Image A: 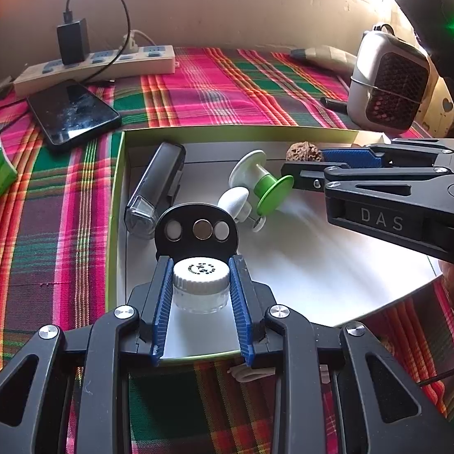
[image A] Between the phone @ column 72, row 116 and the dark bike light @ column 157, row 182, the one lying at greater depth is the phone.
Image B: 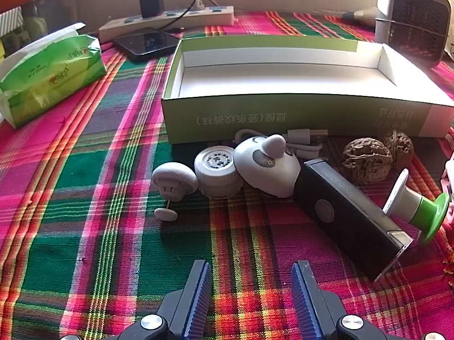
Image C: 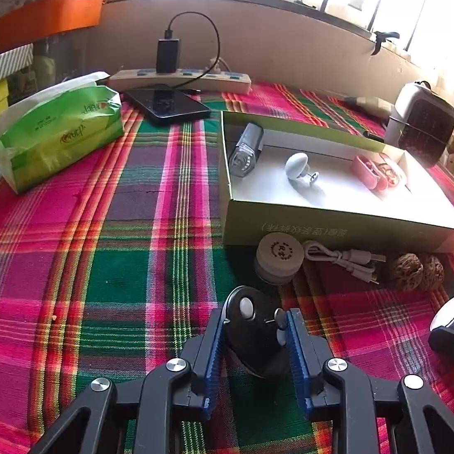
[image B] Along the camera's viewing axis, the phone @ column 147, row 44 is 332 millimetres out.
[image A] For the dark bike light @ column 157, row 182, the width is 23 millimetres.
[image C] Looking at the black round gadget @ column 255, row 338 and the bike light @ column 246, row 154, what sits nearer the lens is the black round gadget.
